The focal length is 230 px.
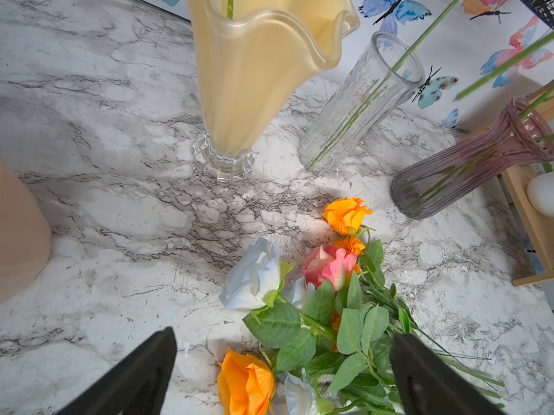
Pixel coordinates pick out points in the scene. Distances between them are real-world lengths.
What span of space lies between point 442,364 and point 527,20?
2.360 ft

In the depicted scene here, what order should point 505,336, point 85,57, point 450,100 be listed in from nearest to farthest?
point 85,57 → point 505,336 → point 450,100

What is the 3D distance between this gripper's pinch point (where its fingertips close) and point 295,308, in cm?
14.8

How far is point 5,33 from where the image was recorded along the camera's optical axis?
1.010ft

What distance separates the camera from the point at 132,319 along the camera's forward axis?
9.71 inches

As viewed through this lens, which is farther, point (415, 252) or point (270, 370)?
point (415, 252)

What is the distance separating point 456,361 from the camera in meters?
0.376

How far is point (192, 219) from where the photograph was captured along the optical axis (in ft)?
0.995

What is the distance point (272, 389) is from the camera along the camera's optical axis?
23.1 cm

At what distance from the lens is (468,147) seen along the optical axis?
345mm

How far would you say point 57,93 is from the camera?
303 millimetres

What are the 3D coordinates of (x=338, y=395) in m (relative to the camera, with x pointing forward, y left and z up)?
(0.257, -0.069, -0.198)

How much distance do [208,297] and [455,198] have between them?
1.378 ft

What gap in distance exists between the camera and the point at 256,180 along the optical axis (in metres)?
0.359

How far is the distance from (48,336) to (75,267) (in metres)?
0.061

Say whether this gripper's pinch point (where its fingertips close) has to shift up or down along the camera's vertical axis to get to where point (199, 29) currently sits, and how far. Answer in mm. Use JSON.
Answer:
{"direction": "up", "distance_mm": 173}

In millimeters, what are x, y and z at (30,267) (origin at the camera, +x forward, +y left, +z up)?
(214, 222, -51)

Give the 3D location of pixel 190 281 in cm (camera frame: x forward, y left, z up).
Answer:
(27.8, 10.2, -8.3)

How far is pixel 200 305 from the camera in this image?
0.893 feet

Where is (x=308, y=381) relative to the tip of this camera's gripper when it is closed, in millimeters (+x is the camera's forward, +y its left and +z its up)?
(142, -30, -116)

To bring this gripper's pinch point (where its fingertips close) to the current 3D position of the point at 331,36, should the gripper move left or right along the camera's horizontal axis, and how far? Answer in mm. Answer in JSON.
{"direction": "right", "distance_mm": 37}

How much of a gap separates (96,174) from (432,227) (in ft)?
1.887

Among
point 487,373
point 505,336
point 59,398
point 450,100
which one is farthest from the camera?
point 450,100

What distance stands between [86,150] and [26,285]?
0.487ft

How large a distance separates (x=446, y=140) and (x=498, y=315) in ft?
1.360

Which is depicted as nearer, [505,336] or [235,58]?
[235,58]

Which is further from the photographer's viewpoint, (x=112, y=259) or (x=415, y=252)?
(x=415, y=252)
